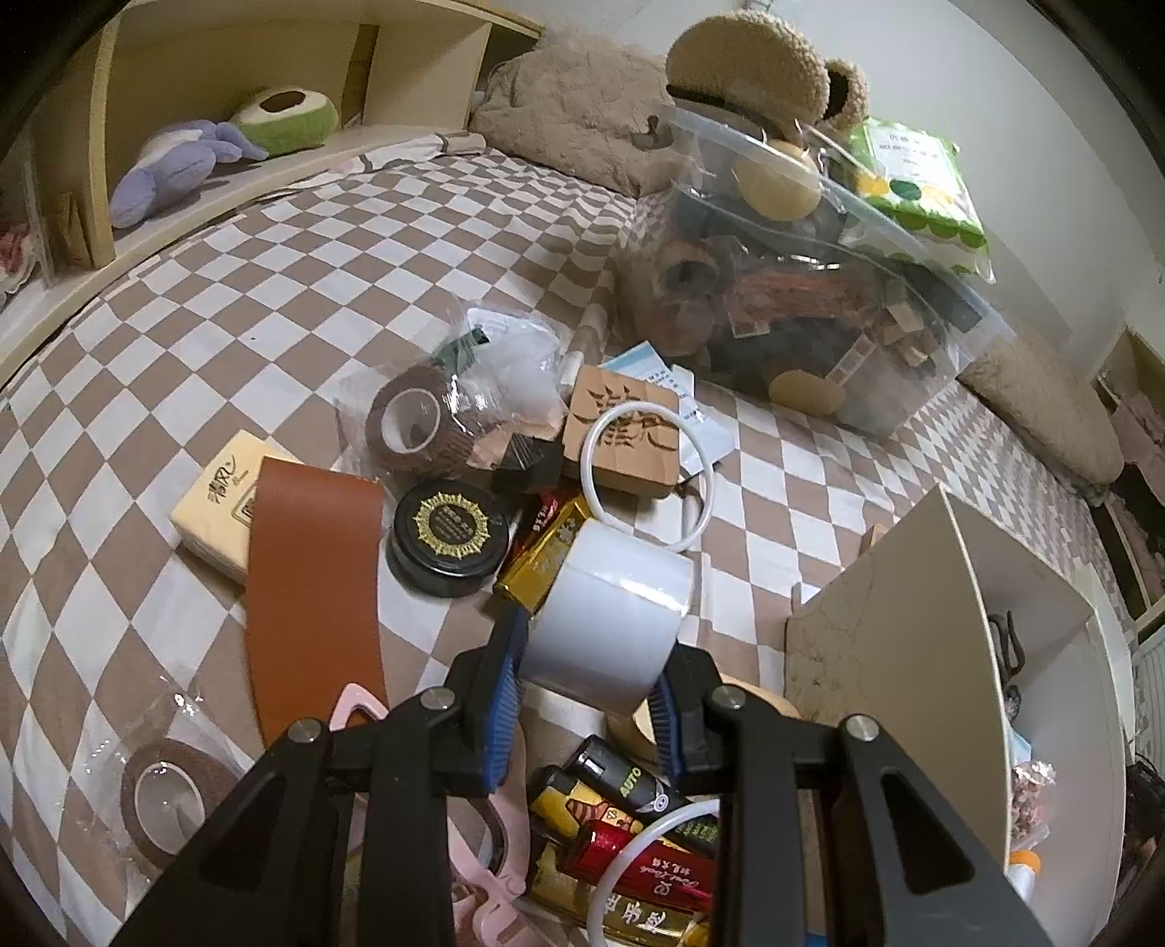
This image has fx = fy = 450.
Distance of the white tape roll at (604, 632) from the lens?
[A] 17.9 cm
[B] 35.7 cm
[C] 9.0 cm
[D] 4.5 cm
C

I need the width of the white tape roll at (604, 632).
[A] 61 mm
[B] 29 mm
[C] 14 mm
B

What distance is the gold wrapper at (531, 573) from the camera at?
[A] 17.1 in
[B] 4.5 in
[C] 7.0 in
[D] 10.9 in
C

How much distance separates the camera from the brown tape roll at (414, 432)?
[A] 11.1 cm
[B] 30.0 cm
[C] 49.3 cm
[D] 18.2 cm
D

